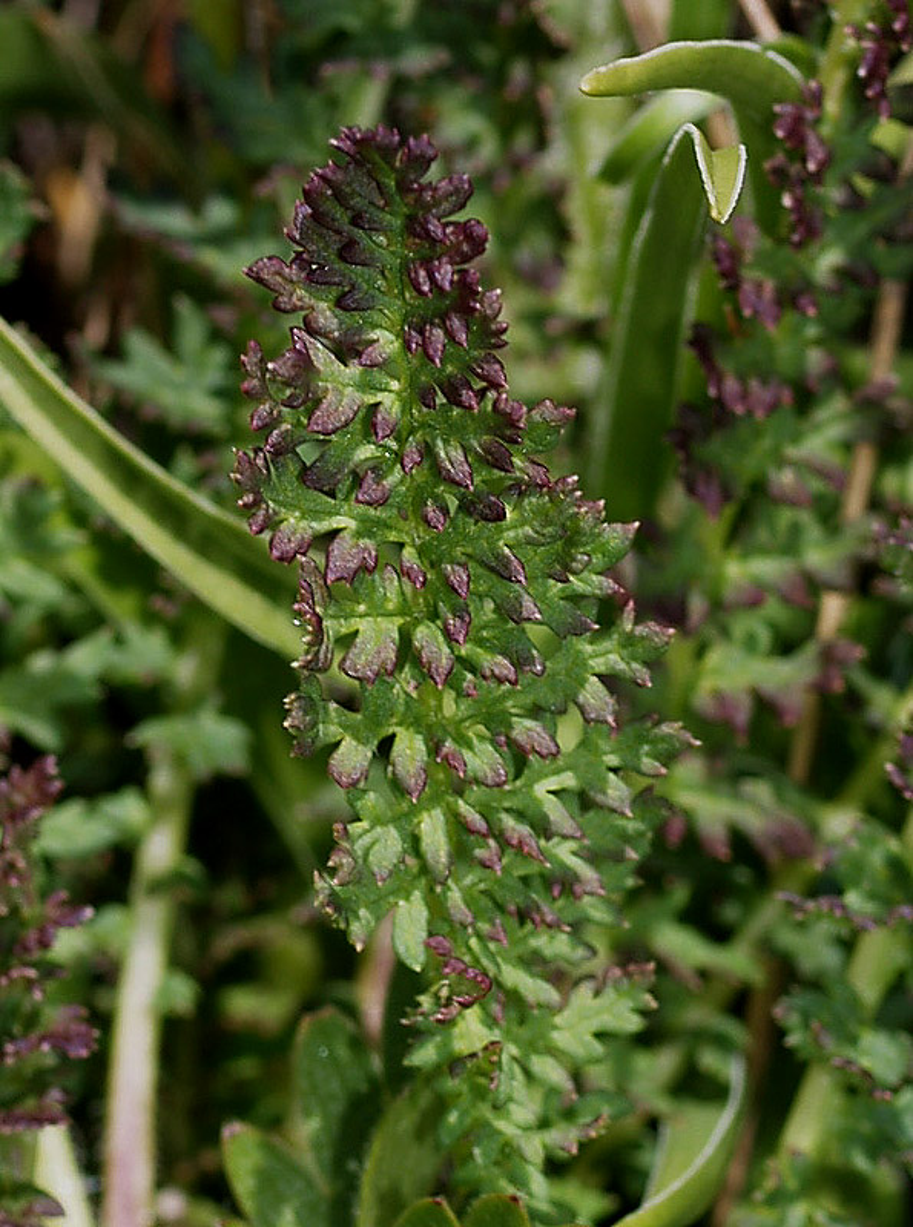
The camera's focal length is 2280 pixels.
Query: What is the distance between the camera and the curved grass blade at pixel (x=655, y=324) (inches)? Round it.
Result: Roughly 7in from the viewpoint.
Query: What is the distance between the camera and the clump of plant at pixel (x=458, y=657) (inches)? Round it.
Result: Roughly 6in from the viewpoint.
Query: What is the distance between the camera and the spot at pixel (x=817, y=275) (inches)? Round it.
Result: Roughly 7in from the viewpoint.
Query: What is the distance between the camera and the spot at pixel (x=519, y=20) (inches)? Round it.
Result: Roughly 8in from the viewpoint.
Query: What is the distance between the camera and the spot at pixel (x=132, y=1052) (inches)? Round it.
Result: Roughly 7in from the viewpoint.
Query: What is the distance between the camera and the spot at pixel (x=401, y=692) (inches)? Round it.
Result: Roughly 6in from the viewpoint.
